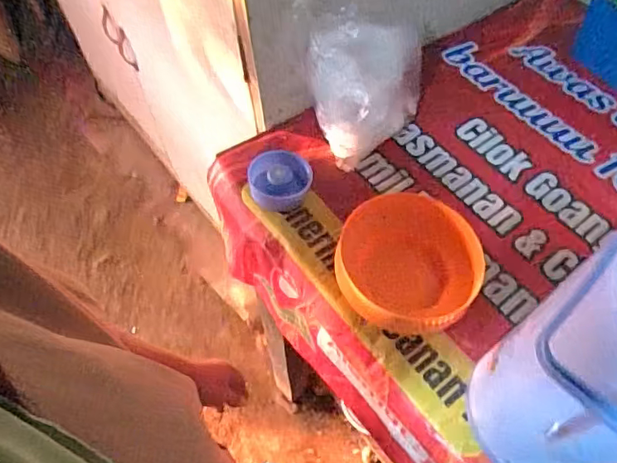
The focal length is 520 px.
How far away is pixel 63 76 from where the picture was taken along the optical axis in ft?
6.411

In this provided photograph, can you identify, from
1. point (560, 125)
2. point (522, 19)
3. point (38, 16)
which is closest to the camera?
point (560, 125)

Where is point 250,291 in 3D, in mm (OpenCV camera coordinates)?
(-157, 164, 1427)

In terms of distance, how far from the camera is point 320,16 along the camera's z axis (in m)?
0.578

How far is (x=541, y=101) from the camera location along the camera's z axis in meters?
0.796

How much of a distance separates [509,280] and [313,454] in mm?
796

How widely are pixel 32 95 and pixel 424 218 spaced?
183.7 cm

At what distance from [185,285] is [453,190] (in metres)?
1.044

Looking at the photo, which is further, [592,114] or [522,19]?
[522,19]

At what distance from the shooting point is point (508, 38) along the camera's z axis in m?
0.894

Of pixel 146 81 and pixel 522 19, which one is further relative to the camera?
pixel 146 81

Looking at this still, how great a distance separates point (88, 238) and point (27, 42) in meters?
0.895

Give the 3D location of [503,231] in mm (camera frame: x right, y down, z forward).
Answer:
(242, -1, 647)

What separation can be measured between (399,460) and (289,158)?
37.9 cm

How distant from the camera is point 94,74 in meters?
1.885

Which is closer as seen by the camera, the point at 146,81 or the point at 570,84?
the point at 570,84

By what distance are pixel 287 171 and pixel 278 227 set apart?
6.9 cm

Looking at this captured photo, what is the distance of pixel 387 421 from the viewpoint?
585mm

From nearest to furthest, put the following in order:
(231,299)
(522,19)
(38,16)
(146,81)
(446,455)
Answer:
(446,455)
(522,19)
(146,81)
(231,299)
(38,16)

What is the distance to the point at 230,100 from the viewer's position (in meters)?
0.803

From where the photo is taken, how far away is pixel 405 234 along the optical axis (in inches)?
23.44

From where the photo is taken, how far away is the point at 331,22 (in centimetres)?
58.1

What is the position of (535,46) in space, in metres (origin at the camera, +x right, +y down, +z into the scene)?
(0.360, -0.293, 0.830)
